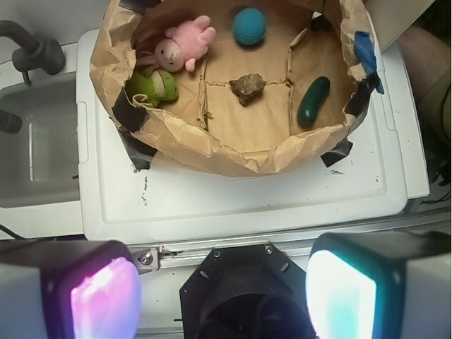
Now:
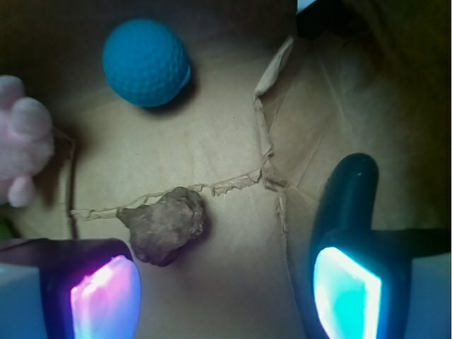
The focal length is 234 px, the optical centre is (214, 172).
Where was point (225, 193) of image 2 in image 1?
[270, 85]
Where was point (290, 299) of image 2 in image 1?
[289, 127]
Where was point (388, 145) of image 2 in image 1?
[337, 78]
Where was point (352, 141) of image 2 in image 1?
[323, 74]
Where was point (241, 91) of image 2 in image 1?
[282, 47]
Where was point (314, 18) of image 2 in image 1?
[317, 22]
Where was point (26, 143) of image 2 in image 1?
[204, 44]
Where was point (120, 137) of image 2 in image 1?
[229, 55]
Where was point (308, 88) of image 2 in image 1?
[310, 51]
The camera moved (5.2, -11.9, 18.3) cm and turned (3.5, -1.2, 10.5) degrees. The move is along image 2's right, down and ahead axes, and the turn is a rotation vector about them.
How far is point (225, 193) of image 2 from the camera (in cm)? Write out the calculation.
In image 1: (270, 85)
Lens distortion: small
With the camera's turn undone = (270, 85) rotated by (-3.5, 1.2, -10.5) degrees = (259, 92)
Parallax in y = 92 - 193 = -101 px
Pixels from centre = 92 - 172 = -80 px
Depth = (focal length × move down - pixels from centre × move ahead) / parallax = (234 × (-11.9) - (-80) × 18.3) / (-101) = (-2784.6 - (-1464)) / (-101) = -1320.6 / (-101) = 13.1 cm
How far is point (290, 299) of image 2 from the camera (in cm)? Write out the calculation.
In image 1: (289, 127)
Lens distortion: small
With the camera's turn undone = (289, 127) rotated by (-3.5, 1.2, -10.5) degrees = (285, 128)
Parallax in y = 128 - 299 = -171 px
Pixels from centre = 128 - 172 = -44 px
Depth = (focal length × move down - pixels from centre × move ahead) / parallax = (234 × (-11.9) - (-44) × 18.3) / (-171) = (-2784.6 - (-805.2)) / (-171) = -1979.4 / (-171) = 11.6 cm
